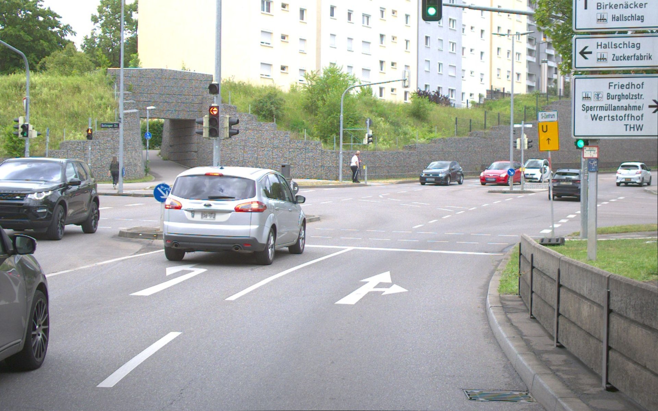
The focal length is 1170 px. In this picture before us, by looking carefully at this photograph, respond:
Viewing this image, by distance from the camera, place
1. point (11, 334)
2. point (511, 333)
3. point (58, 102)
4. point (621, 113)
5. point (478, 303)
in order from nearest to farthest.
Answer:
1. point (11, 334)
2. point (511, 333)
3. point (478, 303)
4. point (621, 113)
5. point (58, 102)

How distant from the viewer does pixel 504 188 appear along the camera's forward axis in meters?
61.1

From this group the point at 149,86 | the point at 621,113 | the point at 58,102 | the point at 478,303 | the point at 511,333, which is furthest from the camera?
the point at 149,86

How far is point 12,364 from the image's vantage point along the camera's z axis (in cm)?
876

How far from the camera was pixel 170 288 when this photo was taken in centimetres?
1594

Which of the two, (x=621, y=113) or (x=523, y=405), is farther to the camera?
(x=621, y=113)

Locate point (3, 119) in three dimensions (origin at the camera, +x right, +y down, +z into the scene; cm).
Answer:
(-1809, -456, 6574)

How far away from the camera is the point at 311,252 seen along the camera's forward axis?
22.6m

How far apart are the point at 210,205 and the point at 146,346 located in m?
8.57

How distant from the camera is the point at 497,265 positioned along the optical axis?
2157 cm

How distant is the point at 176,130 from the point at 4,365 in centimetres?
7208

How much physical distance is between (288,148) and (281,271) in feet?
170

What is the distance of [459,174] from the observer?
69.7 m

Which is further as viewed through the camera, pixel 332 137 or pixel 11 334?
pixel 332 137

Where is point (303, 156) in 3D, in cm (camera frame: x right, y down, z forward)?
(-142, -270, 7046)

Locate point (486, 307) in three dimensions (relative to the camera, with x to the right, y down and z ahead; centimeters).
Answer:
(198, 131, 1460)

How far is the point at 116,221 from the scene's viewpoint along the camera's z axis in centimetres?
3094

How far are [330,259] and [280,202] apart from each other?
7.82 ft

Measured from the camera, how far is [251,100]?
73955mm

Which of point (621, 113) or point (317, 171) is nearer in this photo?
point (621, 113)

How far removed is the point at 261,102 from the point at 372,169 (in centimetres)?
957

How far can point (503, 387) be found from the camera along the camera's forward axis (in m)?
9.18

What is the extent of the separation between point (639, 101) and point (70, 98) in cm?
5392
